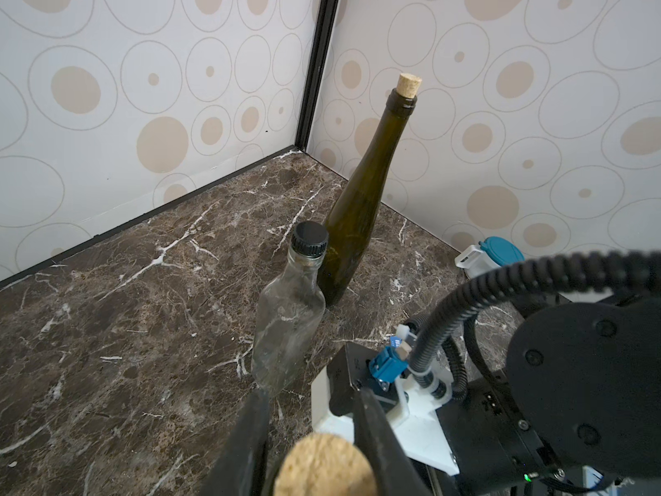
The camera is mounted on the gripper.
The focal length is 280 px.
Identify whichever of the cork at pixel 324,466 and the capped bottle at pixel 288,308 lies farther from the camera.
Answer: the capped bottle
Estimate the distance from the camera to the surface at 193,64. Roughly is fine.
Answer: 47 cm
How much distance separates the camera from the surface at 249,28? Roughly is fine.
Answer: 53 cm
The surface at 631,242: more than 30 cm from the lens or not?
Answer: yep
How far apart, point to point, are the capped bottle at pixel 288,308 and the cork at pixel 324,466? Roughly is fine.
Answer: 19 cm
